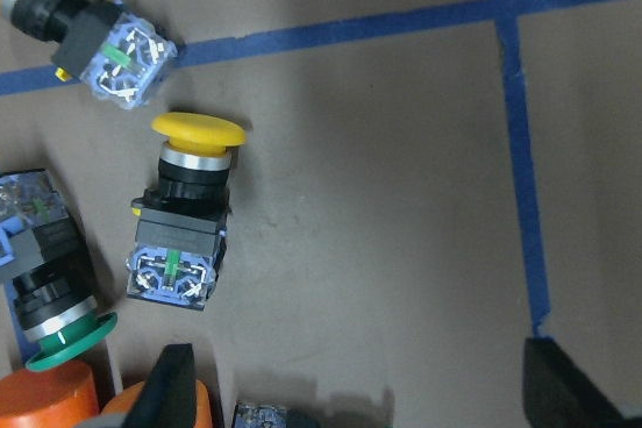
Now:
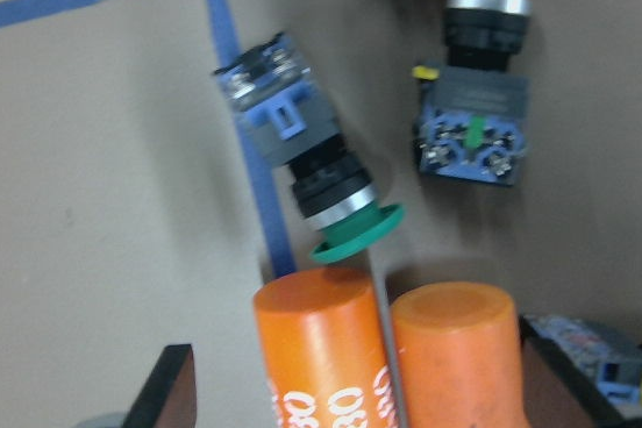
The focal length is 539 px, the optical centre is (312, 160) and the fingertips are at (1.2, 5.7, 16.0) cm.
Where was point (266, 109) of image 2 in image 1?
out of view
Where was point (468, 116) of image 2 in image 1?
[165, 251]
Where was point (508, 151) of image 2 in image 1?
[199, 280]
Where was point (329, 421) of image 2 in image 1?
out of view
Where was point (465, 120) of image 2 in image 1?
[163, 253]
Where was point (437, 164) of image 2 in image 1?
[142, 288]
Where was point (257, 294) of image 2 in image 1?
out of view
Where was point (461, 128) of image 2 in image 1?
[160, 259]
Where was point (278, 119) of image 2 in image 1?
out of view
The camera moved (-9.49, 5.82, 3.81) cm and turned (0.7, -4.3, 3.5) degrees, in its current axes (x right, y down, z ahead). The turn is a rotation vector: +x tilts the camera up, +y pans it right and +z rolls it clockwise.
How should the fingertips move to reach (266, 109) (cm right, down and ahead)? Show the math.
Match in image 1: out of view, so can't triangulate
Depth: about 18.3 cm
Right of the camera = (x - centre x) * depth / focal length = (266 - 312) * 18.3 / 539 = -1.6 cm
Down from the camera = (y - centre y) * depth / focal length = (109 - 160) * 18.3 / 539 = -1.7 cm
Offset = (right, down, depth) - fingertips = (-1.6, -1.7, 18.3) - (1.2, 5.7, 16.0) = (-2.8, -7.4, 2.3) cm
Between the fingers? no
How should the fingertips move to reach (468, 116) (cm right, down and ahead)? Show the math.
Match in image 1: (165, 251)
Lens distortion: small
With the camera's turn undone = (165, 251) rotated by (-0.7, 4.3, -3.5) degrees = (213, 264)
Parallax in x = 213 - 468 = -255 px
Pixels from centre = 213 - 312 = -99 px
Depth = (focal length * move right - pixels from centre * move ahead) / parallax = (539 * (-9.49) - (-99) * 3.81) / (-255) = (-5115.11 - (-377.19)) / (-255) = -4737.92 / (-255) = 18.6 cm
Right of the camera = (x - centre x) * depth / focal length = (468 - 312) * 18.6 / 539 = 5.4 cm
Down from the camera = (y - centre y) * depth / focal length = (116 - 160) * 18.6 / 539 = -1.5 cm
Offset = (right, down, depth) - fingertips = (5.4, -1.5, 18.6) - (1.2, 5.7, 16.0) = (4.2, -7.2, 2.6) cm
Between the fingers? no
